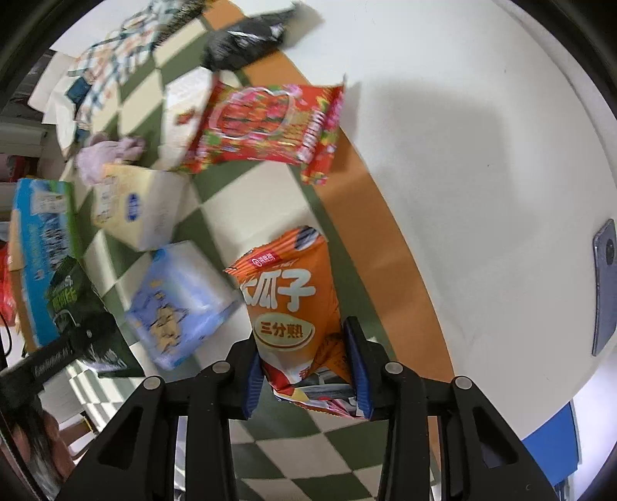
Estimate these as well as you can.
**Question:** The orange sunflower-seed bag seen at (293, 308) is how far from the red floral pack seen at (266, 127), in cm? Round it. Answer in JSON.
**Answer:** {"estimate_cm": 12}

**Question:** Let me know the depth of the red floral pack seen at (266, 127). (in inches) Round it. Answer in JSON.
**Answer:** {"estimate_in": 5}

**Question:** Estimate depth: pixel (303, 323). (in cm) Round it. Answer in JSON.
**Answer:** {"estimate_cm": 8}

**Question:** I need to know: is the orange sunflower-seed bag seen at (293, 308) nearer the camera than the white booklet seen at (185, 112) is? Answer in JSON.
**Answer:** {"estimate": true}

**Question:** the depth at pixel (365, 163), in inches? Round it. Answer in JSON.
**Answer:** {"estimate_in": 5}

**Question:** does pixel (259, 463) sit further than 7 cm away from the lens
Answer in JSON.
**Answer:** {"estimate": true}

